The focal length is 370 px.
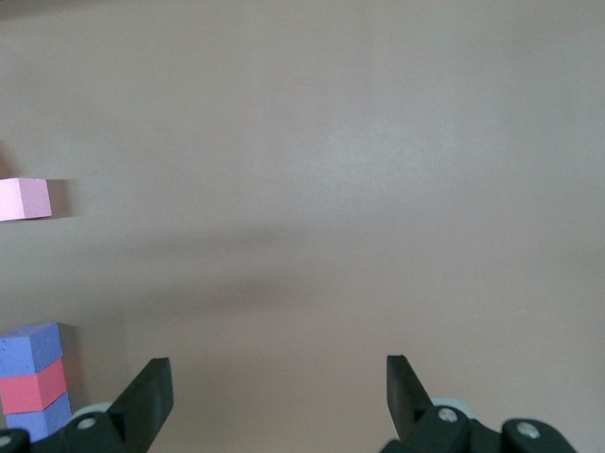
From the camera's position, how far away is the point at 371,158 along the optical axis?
58.0 cm

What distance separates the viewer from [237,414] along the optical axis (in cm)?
62.2

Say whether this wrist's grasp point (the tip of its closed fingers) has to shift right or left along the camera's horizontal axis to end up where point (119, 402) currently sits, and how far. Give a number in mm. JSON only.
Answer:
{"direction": "left", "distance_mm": 47}

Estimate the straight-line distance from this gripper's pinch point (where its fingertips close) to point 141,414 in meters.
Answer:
0.061

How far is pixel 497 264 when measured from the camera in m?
0.593

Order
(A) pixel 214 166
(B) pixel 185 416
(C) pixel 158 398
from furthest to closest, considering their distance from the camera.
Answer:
(B) pixel 185 416 > (A) pixel 214 166 > (C) pixel 158 398

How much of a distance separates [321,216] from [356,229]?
0.060 meters

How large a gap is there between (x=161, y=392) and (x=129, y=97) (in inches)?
21.90

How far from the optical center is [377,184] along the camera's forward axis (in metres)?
0.583

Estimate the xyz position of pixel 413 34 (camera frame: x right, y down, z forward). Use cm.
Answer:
(16.9, -30.0, 56.2)

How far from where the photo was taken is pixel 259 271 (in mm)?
597

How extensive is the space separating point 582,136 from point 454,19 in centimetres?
27.5

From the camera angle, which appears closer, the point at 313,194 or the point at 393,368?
the point at 393,368

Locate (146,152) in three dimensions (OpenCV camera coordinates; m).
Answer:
(-0.251, -0.121, 0.580)

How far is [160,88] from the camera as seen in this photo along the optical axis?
22.47 inches

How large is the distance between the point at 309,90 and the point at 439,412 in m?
0.539

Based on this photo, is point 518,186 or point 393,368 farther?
point 518,186

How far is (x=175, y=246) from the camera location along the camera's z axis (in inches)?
23.38

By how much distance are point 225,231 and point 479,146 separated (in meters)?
0.427

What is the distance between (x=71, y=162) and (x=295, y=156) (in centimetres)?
36.0

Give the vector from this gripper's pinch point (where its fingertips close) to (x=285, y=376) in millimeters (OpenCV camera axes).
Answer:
(-22, 190, 451)

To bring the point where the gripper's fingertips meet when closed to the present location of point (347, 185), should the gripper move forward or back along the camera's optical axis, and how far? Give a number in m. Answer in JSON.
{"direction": "forward", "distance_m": 0.420}

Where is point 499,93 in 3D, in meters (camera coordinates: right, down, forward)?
(0.306, -0.211, 0.569)

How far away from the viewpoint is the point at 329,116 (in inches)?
22.60

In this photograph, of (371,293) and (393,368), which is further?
(371,293)

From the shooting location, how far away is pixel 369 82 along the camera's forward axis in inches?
22.39

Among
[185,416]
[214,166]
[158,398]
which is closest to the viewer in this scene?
[158,398]
